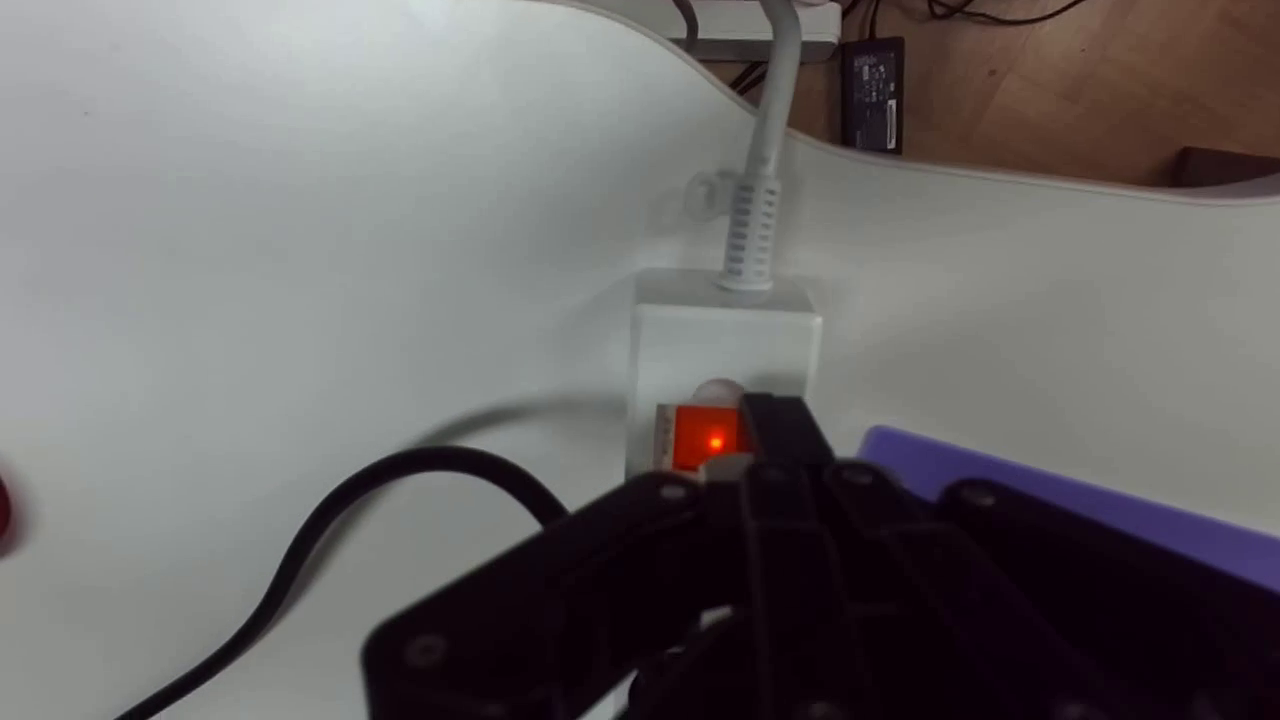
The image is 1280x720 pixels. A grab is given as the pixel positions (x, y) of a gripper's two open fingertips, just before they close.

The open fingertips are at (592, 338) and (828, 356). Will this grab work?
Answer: Yes

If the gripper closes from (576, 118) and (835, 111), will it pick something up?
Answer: No

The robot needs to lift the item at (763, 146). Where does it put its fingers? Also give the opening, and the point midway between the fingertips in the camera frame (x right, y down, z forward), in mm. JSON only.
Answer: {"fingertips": [[594, 253], [840, 259]], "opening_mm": 70, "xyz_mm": [21, -30, 209]}

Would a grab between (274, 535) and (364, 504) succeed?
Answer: No

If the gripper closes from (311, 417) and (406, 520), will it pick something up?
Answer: Yes

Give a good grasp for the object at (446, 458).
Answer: [[280, 484], [356, 554]]

